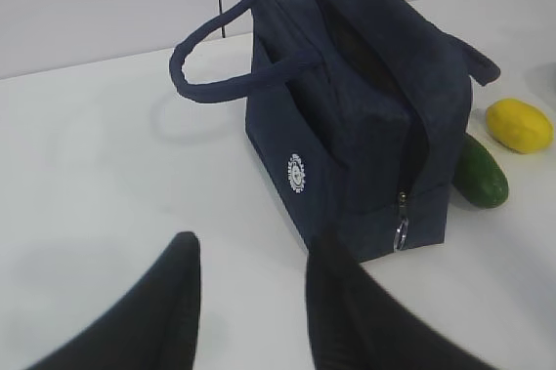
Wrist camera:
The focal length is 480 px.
[request] For someone behind the camera facing the same way, is the cucumber at (481, 182) on their right-hand side?
[reply] yes
[request] If the cucumber at (481, 182) were nudged slightly rightward in the image, would it get farther sideways from the white emblem at (296, 165)?
[reply] yes
